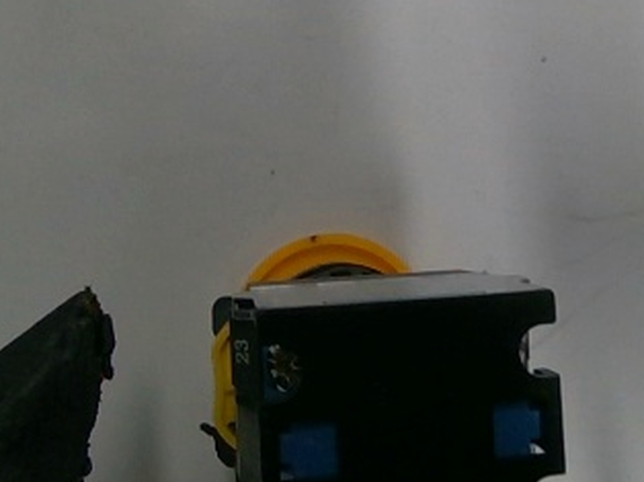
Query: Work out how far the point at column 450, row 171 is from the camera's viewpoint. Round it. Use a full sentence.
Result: Measured from the camera, the point at column 450, row 171 is 6in away.
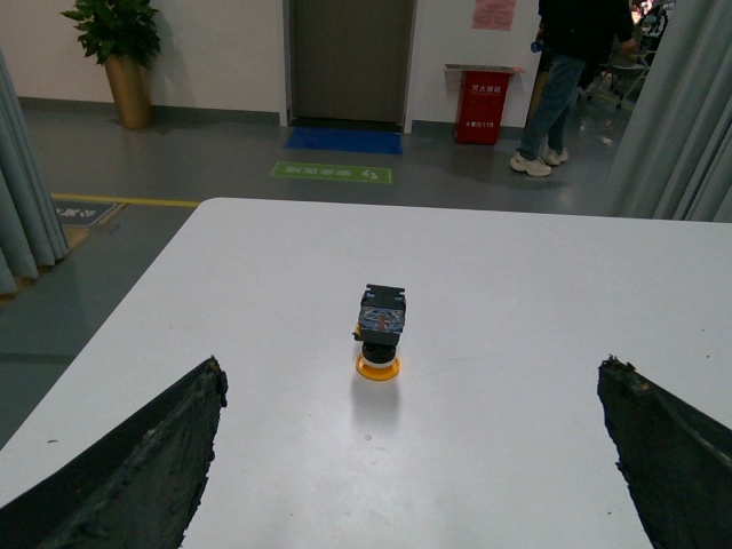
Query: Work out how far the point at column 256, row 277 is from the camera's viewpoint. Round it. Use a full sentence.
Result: Measured from the camera, the point at column 256, row 277 is 21in away.
